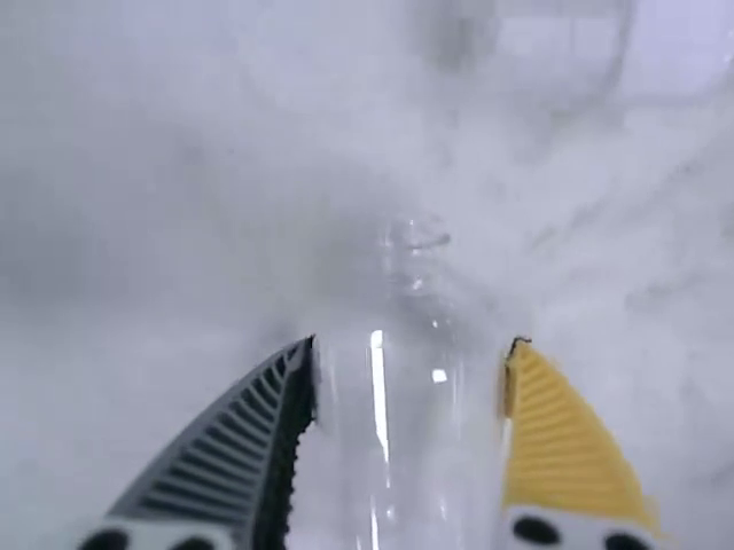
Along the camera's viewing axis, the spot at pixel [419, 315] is 0.130 m out.
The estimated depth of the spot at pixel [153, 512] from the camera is 0.081 m.
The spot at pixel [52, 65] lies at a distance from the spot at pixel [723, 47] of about 0.138 m.
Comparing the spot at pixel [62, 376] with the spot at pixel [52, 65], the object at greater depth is the spot at pixel [62, 376].
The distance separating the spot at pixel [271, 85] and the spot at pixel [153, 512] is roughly 0.083 m.
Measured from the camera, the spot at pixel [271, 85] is 0.109 m away.
